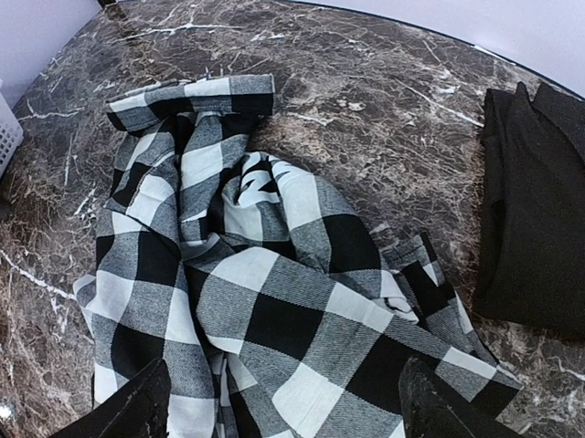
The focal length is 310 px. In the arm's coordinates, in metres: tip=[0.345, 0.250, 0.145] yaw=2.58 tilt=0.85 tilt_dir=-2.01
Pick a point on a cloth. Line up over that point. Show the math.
Cloth: at (531, 280)
Spot straight below the gripper: (307, 362)
Gap right in the image ≈ 0.164 m
Gap up in the image ≈ 0.037 m
Image right, in the arm's axes = (cos(yaw), sin(yaw)) = (cos(2.58), sin(2.58)) = (-0.846, 0.533)
Image up, in the arm's axes = (-sin(yaw), cos(yaw)) = (-0.533, -0.846)
Move = gap right · image right + gap up · image up = 0.164 · (-0.846, 0.533) + 0.037 · (-0.533, -0.846) = (-0.158, 0.056) m
Goal = tip + move = (0.345, 0.250) + (-0.158, 0.056) = (0.187, 0.306) m
Length of the move = √((-0.158)² + 0.056²) = 0.168 m
Lined up before the move (within 0.02 m)? 0.168 ≥ 0.02, so no
